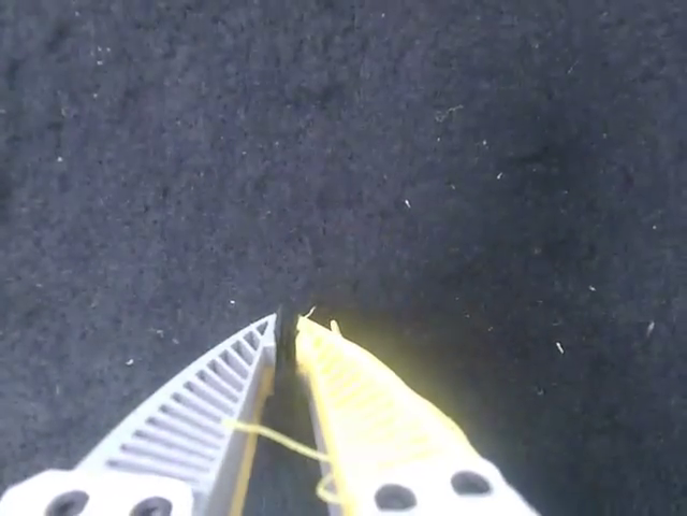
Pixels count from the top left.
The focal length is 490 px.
### How far off is the surface at (91, 120) from the surface at (426, 268)? [inches]
4.0

### Estimate how far from the lens the surface at (76, 204) is. [inches]
5.3

### Tell me how far into the scene the surface at (527, 319) sits, measured from the camera. [inches]
5.5

### Checking: how far is the surface at (342, 30) from my camera right now? [inches]
5.5

### depth from camera for the surface at (442, 171)
[inches]
5.5

### Can you estimate how far the surface at (298, 289) is from the surface at (342, 30)? [inches]
3.0

### If I drew a straight line from the surface at (76, 204) to the surface at (442, 171), how long would it be? [inches]
4.0

### Tell me the distance from the viewpoint to the surface at (91, 120). [inches]
5.3

